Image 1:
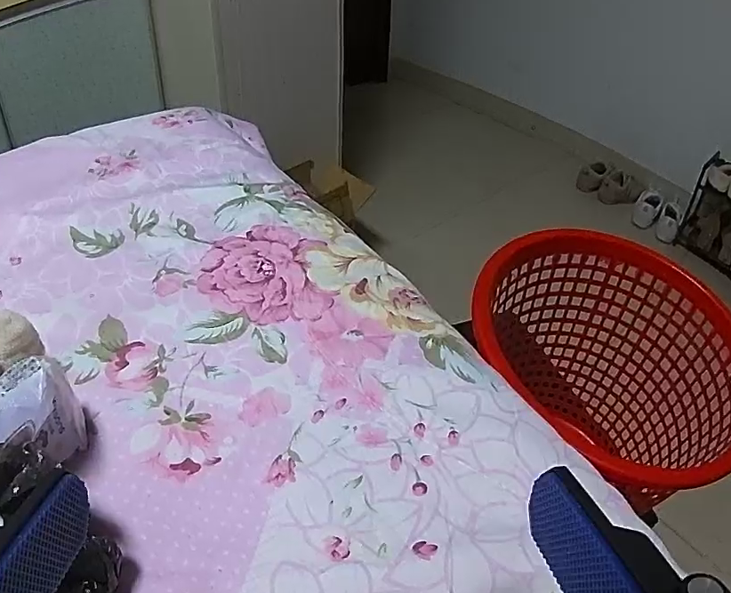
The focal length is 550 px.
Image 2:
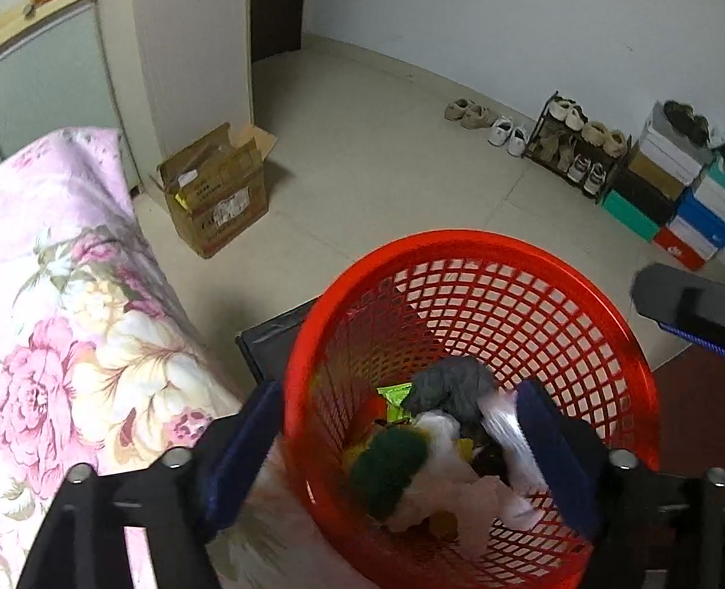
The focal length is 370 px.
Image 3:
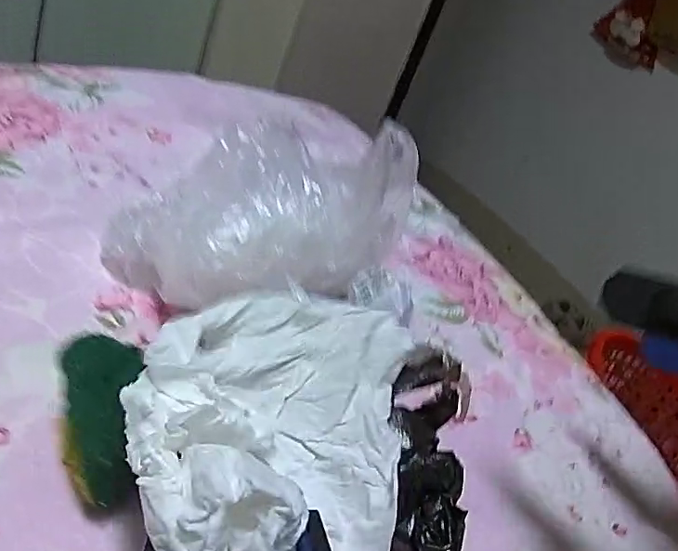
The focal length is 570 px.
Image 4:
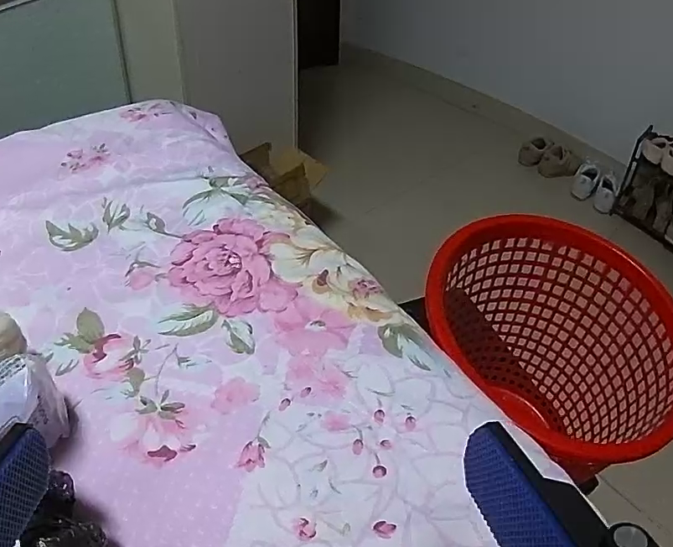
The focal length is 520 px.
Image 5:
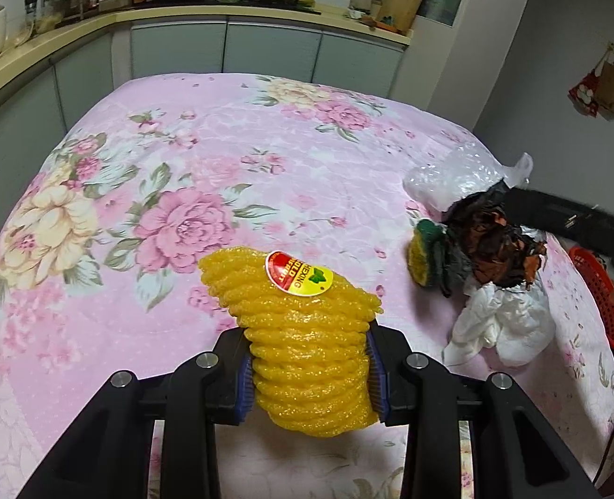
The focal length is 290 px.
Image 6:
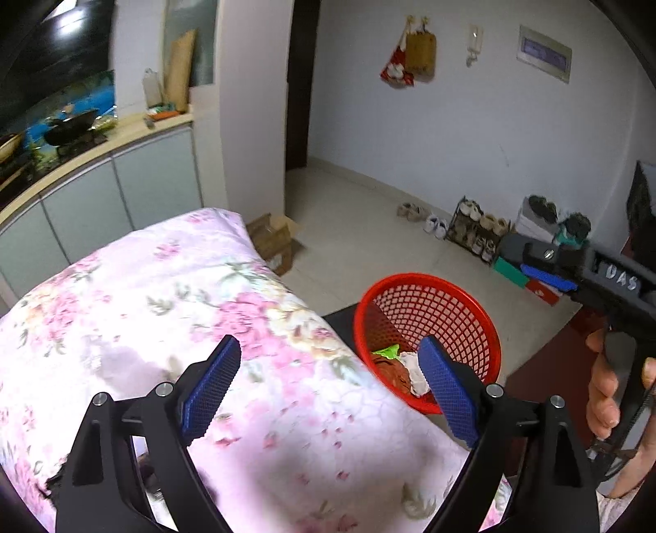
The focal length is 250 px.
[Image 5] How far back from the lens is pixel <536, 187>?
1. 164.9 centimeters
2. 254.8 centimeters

1

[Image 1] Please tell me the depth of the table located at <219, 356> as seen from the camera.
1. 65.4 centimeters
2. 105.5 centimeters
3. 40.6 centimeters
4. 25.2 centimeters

4

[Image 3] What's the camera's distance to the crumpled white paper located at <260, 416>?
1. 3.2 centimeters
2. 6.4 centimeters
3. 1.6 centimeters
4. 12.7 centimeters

4

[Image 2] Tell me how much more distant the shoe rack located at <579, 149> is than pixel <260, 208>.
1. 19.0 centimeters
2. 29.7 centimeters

1

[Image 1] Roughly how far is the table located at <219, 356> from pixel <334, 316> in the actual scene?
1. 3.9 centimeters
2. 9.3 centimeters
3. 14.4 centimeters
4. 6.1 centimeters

4

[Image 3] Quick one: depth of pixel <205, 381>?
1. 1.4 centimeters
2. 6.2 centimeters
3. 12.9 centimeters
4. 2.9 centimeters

3

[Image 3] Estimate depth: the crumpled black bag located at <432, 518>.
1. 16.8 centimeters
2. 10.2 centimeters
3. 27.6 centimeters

1

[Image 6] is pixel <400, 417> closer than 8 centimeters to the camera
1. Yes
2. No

2

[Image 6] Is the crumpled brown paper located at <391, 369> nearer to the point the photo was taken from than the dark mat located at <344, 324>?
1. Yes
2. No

1

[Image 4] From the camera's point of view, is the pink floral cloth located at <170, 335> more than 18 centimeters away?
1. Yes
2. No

1

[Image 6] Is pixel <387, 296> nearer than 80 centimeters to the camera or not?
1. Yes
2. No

1

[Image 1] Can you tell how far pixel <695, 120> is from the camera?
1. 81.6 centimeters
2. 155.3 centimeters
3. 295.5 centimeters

2

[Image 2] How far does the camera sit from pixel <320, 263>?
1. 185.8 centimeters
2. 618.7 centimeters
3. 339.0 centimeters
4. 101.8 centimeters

4

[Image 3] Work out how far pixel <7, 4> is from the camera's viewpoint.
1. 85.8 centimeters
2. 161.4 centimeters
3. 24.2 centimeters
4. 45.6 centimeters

1

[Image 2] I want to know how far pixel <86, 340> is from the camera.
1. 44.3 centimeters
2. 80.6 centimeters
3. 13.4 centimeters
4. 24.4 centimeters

3

